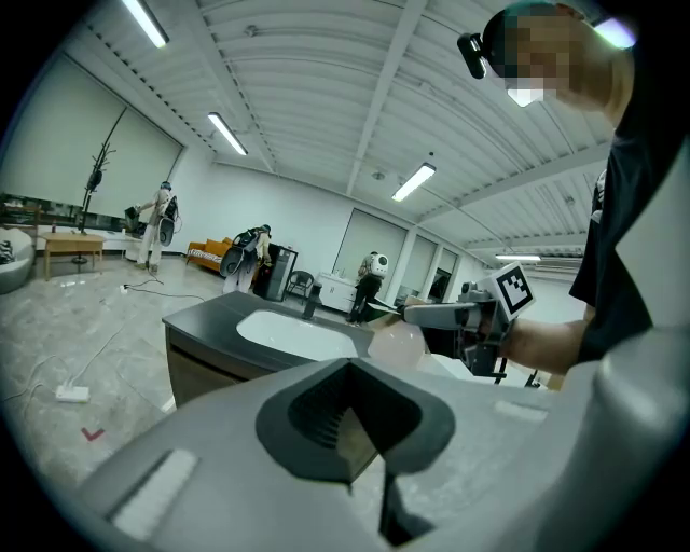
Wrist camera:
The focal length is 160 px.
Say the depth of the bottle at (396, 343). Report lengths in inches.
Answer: approx. 8.5 inches
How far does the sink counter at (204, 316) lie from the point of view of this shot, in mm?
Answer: approx. 415 millimeters
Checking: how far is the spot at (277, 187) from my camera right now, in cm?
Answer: approx. 346.9 centimeters
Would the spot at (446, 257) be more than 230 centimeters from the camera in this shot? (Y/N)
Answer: Y
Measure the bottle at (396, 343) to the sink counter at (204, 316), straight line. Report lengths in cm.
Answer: approx. 56.1 centimeters
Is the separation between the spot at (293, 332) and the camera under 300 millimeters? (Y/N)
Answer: N
